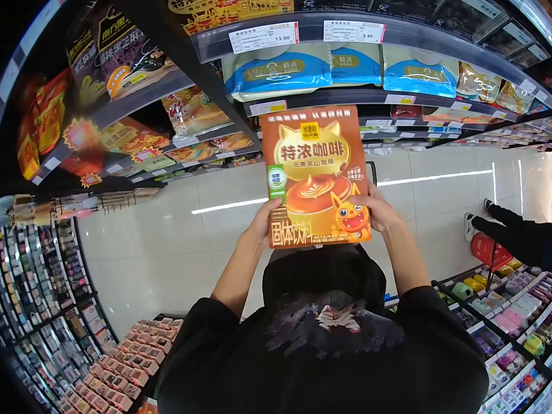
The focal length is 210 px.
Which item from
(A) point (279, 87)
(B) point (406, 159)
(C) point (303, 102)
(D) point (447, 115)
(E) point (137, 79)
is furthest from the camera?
(B) point (406, 159)

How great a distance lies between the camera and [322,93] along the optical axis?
1.556 feet

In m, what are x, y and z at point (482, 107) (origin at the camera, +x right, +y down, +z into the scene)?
(0.729, -0.372, 0.419)

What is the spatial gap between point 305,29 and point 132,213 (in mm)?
1926

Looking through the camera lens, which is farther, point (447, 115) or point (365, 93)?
point (447, 115)

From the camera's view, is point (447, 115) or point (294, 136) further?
point (447, 115)

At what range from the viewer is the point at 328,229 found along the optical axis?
1.284ft

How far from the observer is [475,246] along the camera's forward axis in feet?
3.83

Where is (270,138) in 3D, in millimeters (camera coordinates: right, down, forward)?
(-13, -136, 408)

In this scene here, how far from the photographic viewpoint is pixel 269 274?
0.62 metres

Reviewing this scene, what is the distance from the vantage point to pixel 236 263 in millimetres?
430

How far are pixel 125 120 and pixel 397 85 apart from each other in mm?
720

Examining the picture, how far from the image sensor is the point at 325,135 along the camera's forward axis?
394 mm

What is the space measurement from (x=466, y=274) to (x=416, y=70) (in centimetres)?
178.2

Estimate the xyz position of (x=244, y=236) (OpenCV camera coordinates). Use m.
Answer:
(-0.066, 0.062, 0.442)

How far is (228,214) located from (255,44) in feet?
3.99

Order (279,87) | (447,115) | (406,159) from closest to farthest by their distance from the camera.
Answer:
(279,87)
(447,115)
(406,159)

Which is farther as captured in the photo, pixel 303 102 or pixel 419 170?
pixel 419 170

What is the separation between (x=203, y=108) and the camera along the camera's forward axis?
1.826 feet

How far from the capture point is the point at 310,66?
1.260 ft

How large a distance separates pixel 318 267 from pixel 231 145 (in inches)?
25.28

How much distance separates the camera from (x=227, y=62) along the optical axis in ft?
1.36

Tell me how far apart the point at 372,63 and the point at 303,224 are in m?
0.41
